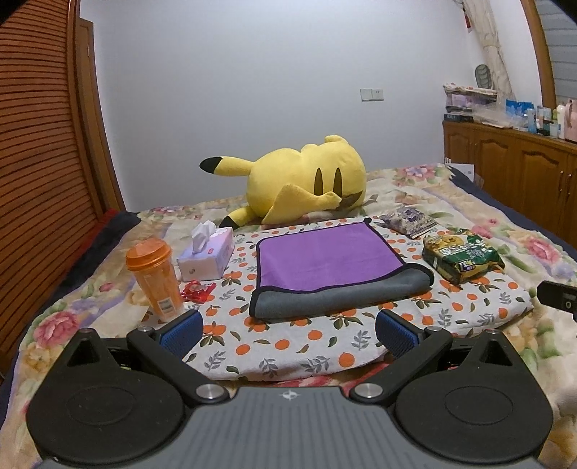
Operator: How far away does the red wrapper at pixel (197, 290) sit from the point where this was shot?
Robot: 50.0 cm.
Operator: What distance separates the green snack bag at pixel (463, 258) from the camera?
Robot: 42.5 cm.
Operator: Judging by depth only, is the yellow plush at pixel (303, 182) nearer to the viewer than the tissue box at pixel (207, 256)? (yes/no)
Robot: No.
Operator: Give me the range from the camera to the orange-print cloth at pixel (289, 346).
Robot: 36.4 cm.
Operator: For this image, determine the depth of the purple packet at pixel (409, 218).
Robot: 63.6 cm.
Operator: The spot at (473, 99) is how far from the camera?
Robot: 137.5 cm.
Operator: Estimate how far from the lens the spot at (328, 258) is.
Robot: 57.0 cm.
